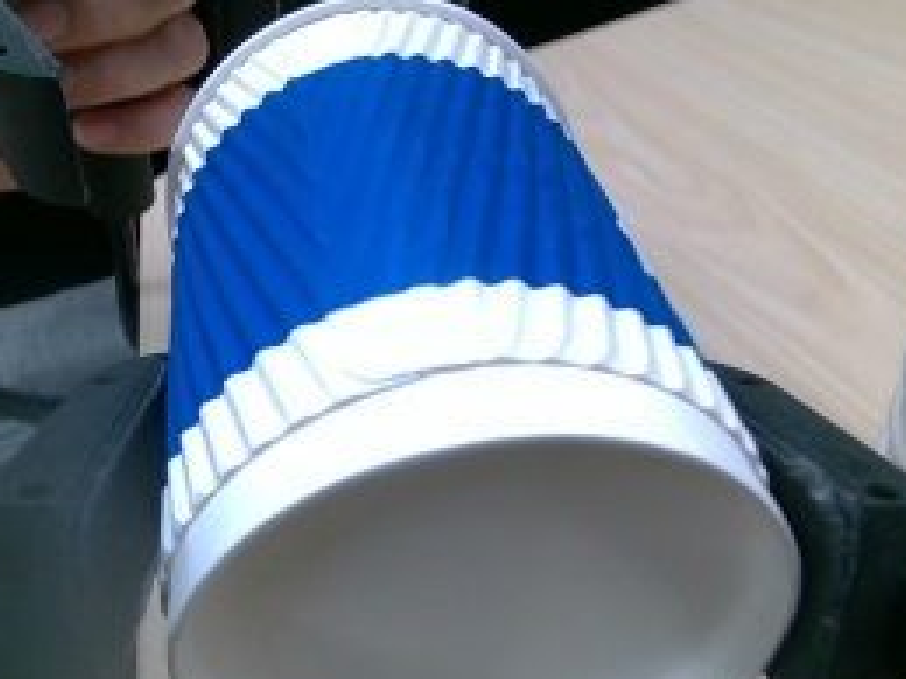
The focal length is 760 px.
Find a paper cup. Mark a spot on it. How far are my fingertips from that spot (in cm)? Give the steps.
Where the fingertips would meet: pixel (408, 404), depth: about 11.2 cm
Paper cup: pixel (480, 554), depth: about 6.1 cm
Ahead = object depth - fingertip depth = 6.1 - 11.2 = -5.1 cm
Right of the fingertips: about 0.2 cm
Down from the fingertips: about 0.9 cm
Distance = sqrt(ahead^2 + right^2 + down^2) = sqrt((-5.1)^2 + 0.2^2 + 0.9^2) = 5.2 cm
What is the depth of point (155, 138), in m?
0.215
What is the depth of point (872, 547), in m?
0.063
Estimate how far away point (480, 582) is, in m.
0.063
